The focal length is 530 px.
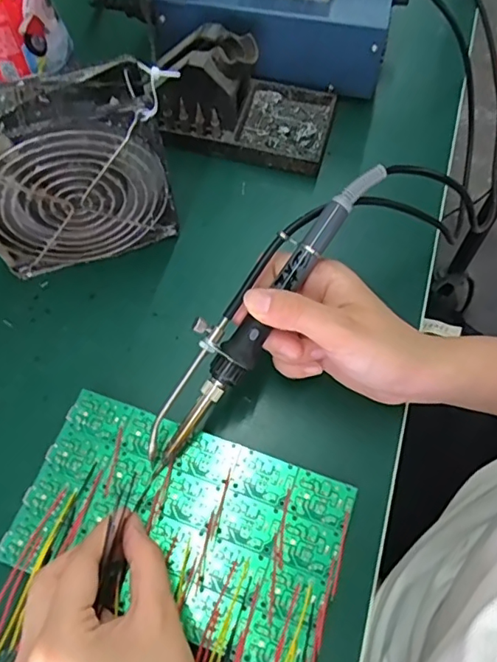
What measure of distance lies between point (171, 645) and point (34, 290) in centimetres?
24.5

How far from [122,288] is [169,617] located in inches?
8.34

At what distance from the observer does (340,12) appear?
0.390m

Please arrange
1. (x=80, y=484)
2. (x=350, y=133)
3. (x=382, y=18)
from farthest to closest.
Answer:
(x=350, y=133) > (x=382, y=18) > (x=80, y=484)

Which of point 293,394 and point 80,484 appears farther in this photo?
point 293,394

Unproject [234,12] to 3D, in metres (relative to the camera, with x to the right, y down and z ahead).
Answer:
(-0.011, -0.238, 0.394)

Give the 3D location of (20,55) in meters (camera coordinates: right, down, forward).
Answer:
(-0.154, -0.185, 0.356)

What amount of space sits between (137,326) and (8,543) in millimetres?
149

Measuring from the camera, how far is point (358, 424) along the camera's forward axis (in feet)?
1.082

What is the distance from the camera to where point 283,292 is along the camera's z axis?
0.283 metres

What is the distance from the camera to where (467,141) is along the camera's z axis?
49.4 cm

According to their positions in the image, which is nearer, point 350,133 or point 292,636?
point 292,636

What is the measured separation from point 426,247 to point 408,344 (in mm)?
118

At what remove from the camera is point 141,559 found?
26.2 cm

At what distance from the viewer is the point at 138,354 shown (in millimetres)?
353

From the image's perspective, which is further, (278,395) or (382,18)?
(382,18)

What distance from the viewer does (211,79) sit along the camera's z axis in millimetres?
374

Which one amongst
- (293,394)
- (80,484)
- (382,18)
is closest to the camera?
(80,484)

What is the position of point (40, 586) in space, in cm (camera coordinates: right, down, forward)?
(-9.9, 12.1, 25.1)

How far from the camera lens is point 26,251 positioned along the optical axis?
349 millimetres

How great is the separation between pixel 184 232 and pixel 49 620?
0.257 meters

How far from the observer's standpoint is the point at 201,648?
268mm

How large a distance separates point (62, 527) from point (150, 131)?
0.229 metres
